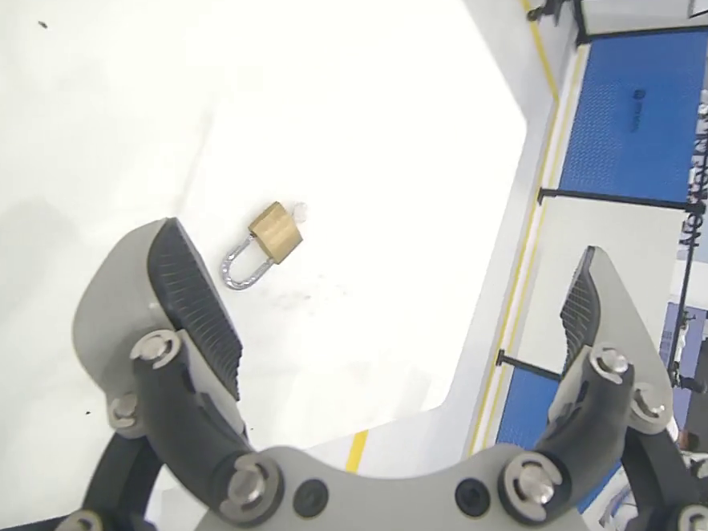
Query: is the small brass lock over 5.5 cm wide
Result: No
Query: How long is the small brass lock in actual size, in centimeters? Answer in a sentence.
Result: My estimate is 9.8 cm.
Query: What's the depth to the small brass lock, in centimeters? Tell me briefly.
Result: Around 32.5 cm.
